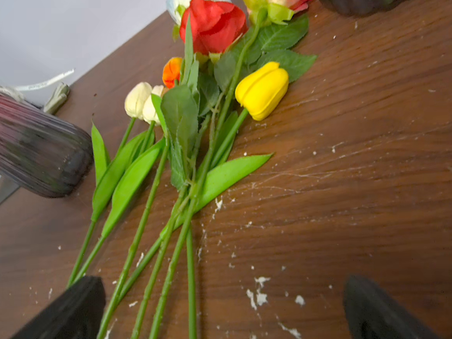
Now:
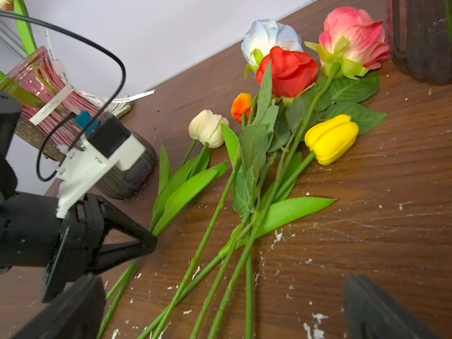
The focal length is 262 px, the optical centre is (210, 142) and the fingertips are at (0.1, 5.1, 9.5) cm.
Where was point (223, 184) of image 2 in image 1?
[160, 160]
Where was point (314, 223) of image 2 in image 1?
[252, 183]
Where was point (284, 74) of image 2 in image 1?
[208, 27]
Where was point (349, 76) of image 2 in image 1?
[277, 21]
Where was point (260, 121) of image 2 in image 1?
[185, 82]
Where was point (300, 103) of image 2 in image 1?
[229, 58]
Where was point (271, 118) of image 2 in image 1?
[194, 77]
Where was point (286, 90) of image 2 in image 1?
[214, 46]
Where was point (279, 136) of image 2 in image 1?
[209, 97]
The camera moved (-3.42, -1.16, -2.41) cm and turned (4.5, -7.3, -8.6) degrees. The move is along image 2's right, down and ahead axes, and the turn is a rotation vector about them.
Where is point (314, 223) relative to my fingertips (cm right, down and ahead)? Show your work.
Same point in image 1: (252, 183)
Lens distortion: small
Without the rotation = (252, 183) rotated by (-4.5, 7.3, 8.6) degrees = (279, 215)
Parallax in x = 279 - 314 = -35 px
Pixels from centre = 279 - 210 = 69 px
Depth = (focal length × move right - pixels from centre × move ahead) / parallax = (262 × (-3.42) - 69 × (-2.41)) / (-35) = (-896.04 - (-166.29)) / (-35) = -729.75 / (-35) = 20.9 cm
Right of the camera ≈ 8.3 cm
Down from the camera ≈ 6.0 cm
Offset = (right, down, depth) - fingertips = (8.3, 6.0, 20.9) - (0.1, 5.1, 9.5) = (8.2, 0.9, 11.4) cm
Is that point where the fingertips would close? no
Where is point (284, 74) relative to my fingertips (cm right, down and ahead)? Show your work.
Same point in image 1: (208, 27)
Lens distortion: small
Without the rotation = (208, 27) rotated by (-4.5, 7.3, 8.6) degrees = (256, 53)
Parallax in x = 256 - 284 = -28 px
Pixels from centre = 256 - 210 = 46 px
Depth = (focal length × move right - pixels from centre × move ahead) / parallax = (262 × (-3.42) - 46 × (-2.41)) / (-28) = (-896.04 - (-110.86)) / (-28) = -785.18 / (-28) = 28.0 cm
Right of the camera ≈ 7.9 cm
Down from the camera ≈ -6.8 cm
Offset = (right, down, depth) - fingertips = (7.9, -6.8, 28.0) - (0.1, 5.1, 9.5) = (7.8, -11.9, 18.5) cm
Is that point where the fingertips would close? no
